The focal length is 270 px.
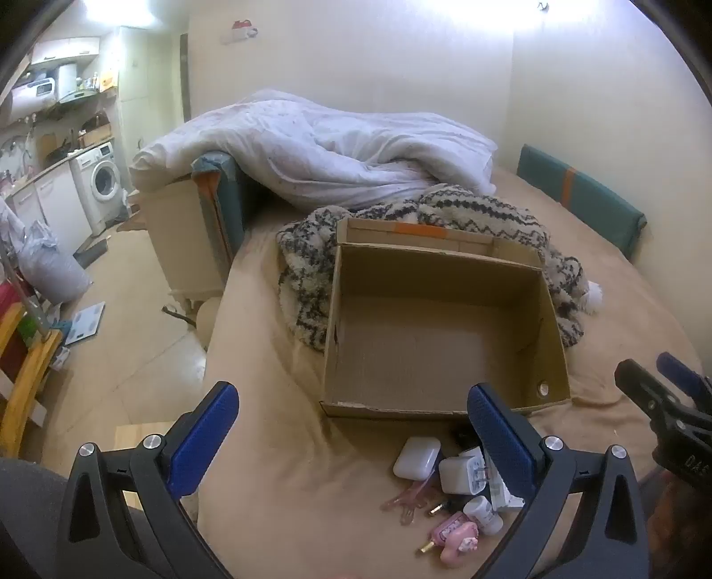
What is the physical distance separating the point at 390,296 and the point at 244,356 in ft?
0.747

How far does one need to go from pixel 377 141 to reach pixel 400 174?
0.441 ft

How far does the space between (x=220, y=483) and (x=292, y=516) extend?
8.7cm

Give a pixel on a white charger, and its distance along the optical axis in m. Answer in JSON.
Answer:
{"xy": [459, 477], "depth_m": 0.223}

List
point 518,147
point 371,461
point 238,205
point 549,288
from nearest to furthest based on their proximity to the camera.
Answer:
1. point 371,461
2. point 549,288
3. point 238,205
4. point 518,147

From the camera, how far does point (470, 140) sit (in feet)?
3.335

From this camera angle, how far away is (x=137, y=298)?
109.0 centimetres

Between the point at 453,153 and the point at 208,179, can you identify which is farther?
the point at 453,153

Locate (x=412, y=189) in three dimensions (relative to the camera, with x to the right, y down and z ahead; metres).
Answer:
(0.164, -0.311, 0.696)

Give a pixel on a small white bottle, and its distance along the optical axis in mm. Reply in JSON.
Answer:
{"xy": [483, 515], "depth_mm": 190}

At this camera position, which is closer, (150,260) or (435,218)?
(435,218)

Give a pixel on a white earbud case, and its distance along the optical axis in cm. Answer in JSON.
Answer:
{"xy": [416, 457], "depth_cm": 25.1}

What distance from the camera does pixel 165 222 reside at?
70.5 centimetres

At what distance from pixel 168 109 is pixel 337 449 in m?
3.569

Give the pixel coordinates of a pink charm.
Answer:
(456, 539)

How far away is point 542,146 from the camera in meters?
1.140

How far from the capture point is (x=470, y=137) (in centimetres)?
103.1

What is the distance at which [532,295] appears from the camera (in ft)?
1.082

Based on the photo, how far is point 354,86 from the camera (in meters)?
1.243

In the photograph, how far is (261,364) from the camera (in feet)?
1.151

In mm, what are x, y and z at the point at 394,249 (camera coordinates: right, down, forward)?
(49, -63, 313)
